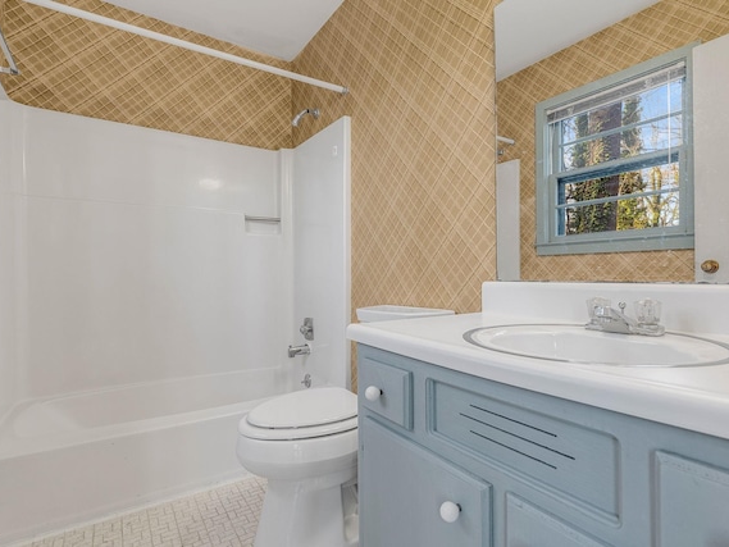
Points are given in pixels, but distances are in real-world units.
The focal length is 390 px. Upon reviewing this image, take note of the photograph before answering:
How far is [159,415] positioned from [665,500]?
7.79ft

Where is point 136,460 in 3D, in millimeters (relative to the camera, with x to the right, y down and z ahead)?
(-1028, 843, 1761)

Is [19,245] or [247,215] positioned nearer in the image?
[19,245]

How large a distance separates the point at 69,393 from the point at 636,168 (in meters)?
2.59

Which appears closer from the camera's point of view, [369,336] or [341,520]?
[369,336]

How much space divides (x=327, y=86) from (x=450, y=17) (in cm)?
74

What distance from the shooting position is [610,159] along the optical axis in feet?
3.35

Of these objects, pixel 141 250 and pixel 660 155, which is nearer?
pixel 660 155

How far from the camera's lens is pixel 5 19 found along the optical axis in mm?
1915

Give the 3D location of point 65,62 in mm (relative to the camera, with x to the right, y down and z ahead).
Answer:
(-1552, -1100, 2037)

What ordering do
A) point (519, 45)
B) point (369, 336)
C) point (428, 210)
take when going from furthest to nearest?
point (428, 210)
point (519, 45)
point (369, 336)

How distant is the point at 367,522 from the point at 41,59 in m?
2.58

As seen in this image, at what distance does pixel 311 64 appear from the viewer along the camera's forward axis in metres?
2.41

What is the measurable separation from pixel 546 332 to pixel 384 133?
3.88ft

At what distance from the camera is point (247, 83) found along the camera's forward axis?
2.53 meters

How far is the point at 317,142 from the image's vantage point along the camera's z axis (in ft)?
7.54

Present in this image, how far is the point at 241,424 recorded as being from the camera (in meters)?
1.37

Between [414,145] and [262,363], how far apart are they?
170cm

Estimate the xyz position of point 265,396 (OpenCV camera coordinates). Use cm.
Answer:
(-63, 79, 248)

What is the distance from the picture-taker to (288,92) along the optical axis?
106 inches

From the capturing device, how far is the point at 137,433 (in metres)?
1.76

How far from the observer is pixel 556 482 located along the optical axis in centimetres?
56

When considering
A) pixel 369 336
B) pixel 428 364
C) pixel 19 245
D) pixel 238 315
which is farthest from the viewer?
pixel 238 315
